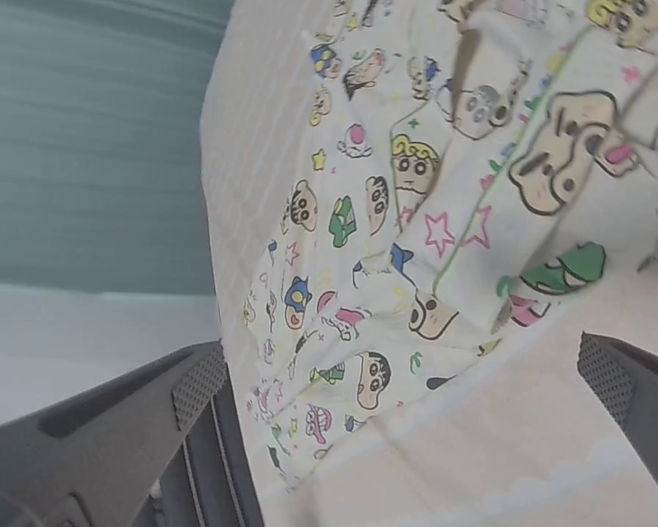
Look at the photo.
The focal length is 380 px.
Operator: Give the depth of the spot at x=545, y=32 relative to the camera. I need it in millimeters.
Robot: Roughly 149 mm from the viewpoint.
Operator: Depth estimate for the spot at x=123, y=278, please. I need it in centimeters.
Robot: That's 218.6 cm.
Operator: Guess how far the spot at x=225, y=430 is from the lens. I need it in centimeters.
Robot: Roughly 196.9 cm from the viewpoint.
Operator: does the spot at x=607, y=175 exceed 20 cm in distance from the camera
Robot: no
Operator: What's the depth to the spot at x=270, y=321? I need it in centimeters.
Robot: Approximately 50.4 cm.
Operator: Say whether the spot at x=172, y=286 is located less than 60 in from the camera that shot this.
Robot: no
